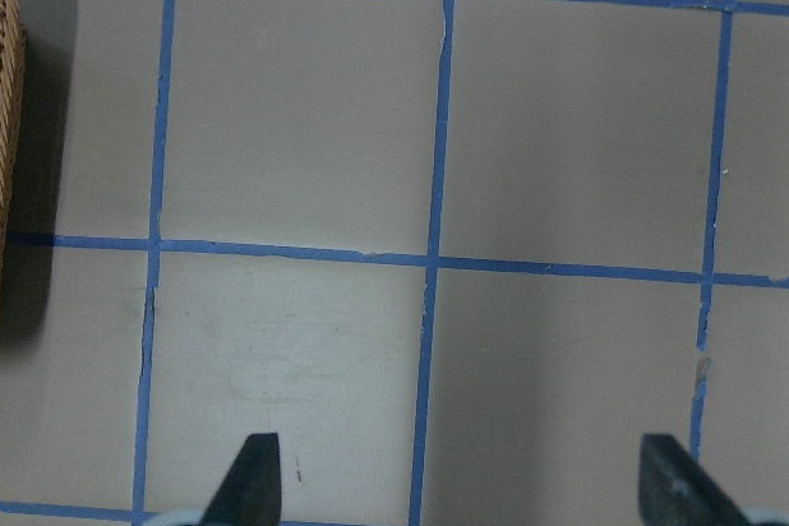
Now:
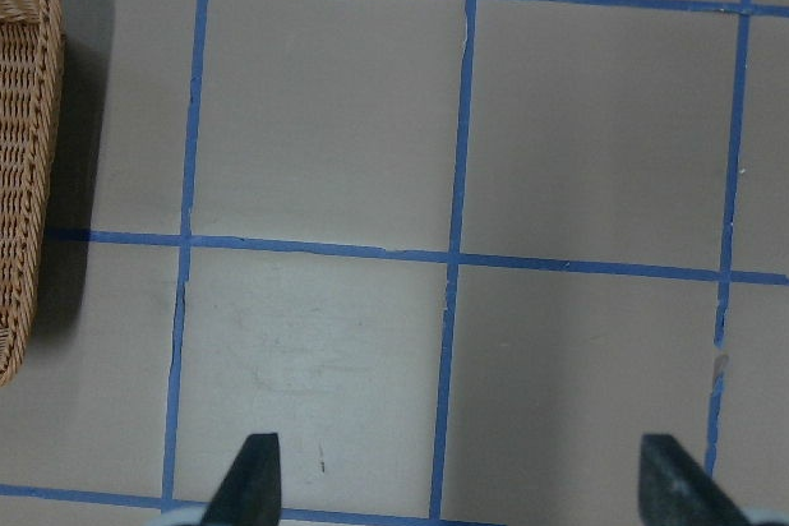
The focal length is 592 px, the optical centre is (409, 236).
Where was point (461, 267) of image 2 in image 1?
[440, 270]
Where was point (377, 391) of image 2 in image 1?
[354, 398]
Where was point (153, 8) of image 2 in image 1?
[118, 2]
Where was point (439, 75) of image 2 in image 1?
[417, 74]
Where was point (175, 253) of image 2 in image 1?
[144, 258]
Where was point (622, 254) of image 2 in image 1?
[604, 257]
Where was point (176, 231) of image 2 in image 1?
[145, 235]
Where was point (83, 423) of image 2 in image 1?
[49, 434]
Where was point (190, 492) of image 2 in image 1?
[162, 504]
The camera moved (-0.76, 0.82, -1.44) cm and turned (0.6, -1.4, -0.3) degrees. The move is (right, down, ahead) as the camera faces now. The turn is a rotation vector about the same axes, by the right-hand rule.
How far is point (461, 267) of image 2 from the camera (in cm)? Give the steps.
Match in image 1: (440, 270)
Lens distortion: small
Without the rotation = (440, 270) rotated by (-0.6, 1.4, 0.3) degrees = (454, 276)
Disparity in y = 276 - 267 = 9 px, too small to triangulate
Depth ≈ 52.8 cm
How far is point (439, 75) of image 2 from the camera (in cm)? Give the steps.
Match in image 1: (417, 74)
Lens distortion: small
Without the rotation = (417, 74) rotated by (-0.6, 1.4, 0.3) degrees = (432, 81)
Disparity in x = 432 - 439 = -7 px, too small to triangulate
Depth ≈ 52.9 cm
